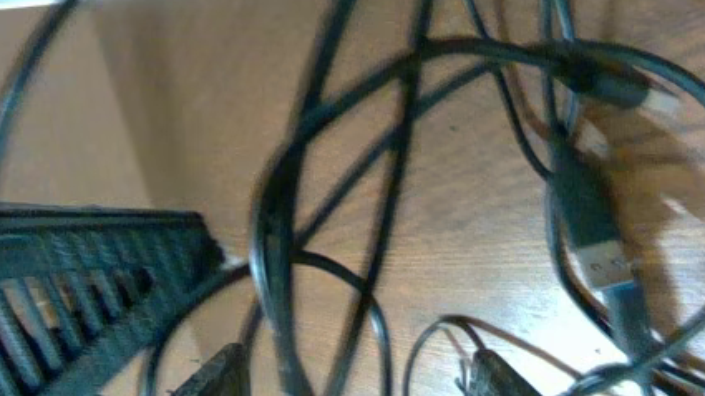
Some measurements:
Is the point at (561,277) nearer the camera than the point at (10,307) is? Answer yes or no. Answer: no
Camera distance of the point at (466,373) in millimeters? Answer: 266 millimeters
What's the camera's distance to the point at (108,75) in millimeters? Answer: 811 millimeters
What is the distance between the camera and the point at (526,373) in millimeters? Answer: 231 millimeters
